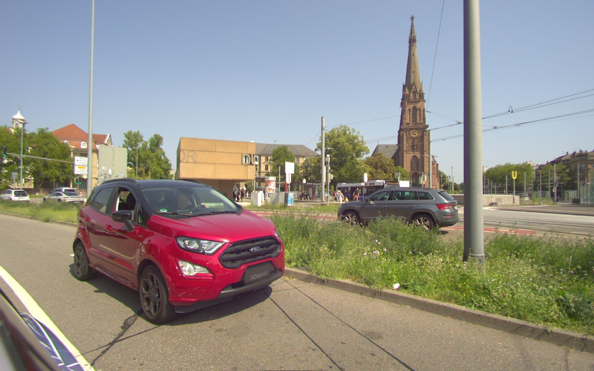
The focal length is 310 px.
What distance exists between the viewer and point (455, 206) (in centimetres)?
1012

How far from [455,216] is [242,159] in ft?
102

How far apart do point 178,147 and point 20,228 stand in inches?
1195

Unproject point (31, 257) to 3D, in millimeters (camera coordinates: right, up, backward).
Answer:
(-5730, -1556, -6773)

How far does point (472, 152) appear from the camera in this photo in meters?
5.18

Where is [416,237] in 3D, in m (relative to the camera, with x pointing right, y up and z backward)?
(2.61, -1.08, -6.49)

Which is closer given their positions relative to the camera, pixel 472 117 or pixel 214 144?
pixel 472 117

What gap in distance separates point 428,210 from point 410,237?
14.1 ft

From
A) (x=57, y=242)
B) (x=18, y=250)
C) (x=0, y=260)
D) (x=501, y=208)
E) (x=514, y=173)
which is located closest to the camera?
(x=0, y=260)

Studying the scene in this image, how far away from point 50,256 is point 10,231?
6.75 metres

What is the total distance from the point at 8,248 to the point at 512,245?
11.5 m

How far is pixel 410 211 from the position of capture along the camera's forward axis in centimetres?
1115

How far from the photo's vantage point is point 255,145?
39.6 metres

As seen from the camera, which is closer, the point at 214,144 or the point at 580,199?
the point at 214,144

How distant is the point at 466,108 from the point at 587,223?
16.2m

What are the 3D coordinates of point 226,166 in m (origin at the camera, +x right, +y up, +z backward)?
(-8.16, 2.15, -38.15)

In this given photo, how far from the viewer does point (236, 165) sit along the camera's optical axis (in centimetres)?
3858

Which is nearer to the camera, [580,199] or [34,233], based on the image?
[34,233]

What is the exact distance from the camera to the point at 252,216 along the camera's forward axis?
14.9 ft

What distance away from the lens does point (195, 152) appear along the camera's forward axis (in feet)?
121

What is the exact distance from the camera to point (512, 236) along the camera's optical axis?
5643mm

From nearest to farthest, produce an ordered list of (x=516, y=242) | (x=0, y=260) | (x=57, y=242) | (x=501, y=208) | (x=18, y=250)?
1. (x=516, y=242)
2. (x=0, y=260)
3. (x=18, y=250)
4. (x=57, y=242)
5. (x=501, y=208)

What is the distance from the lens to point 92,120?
49.4 feet
